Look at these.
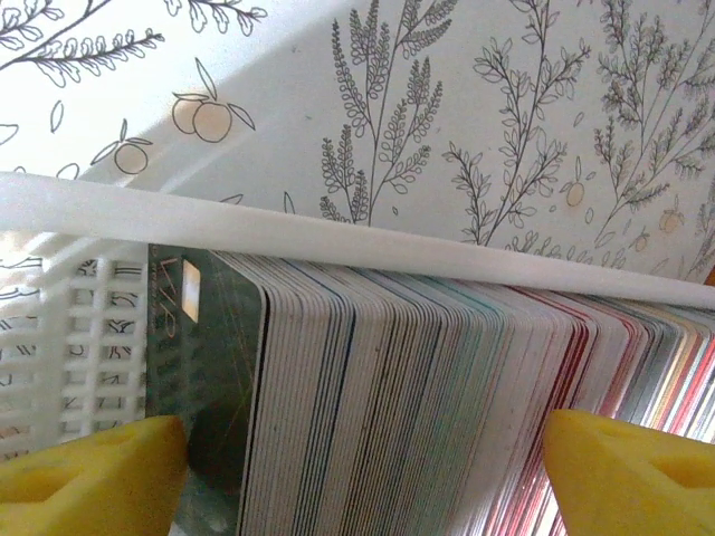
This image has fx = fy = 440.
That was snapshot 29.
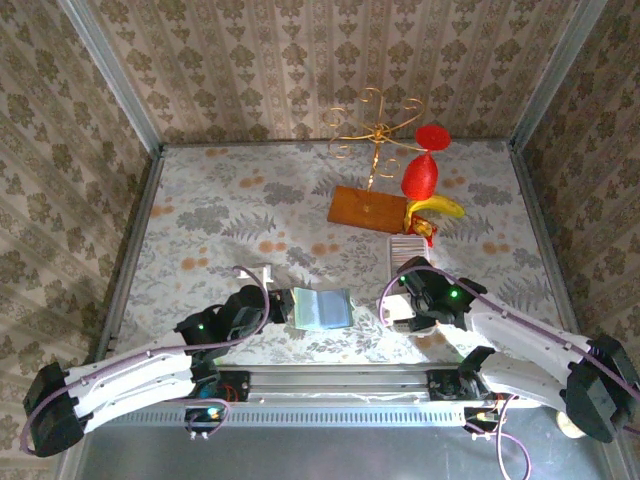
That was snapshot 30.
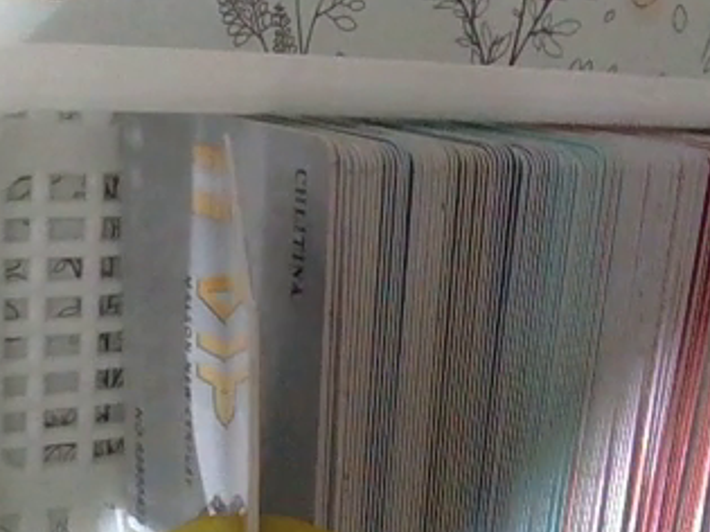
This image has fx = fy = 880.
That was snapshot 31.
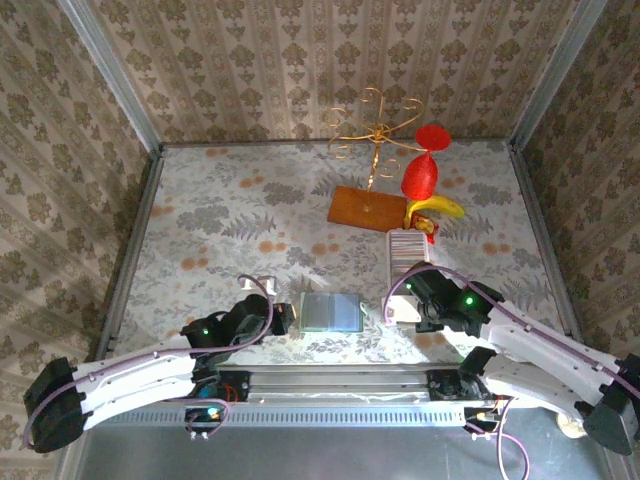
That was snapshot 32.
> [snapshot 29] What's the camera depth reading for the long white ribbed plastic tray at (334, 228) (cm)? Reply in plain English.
Roughly 8.1 centimeters.
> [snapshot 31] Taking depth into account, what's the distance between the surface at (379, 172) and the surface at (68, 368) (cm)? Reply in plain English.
Approximately 7.3 centimeters.
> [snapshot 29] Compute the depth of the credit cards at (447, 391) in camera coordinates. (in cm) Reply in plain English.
The camera is 8.7 centimeters from the credit cards at (447, 391).
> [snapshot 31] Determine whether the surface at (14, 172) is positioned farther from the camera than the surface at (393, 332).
Yep
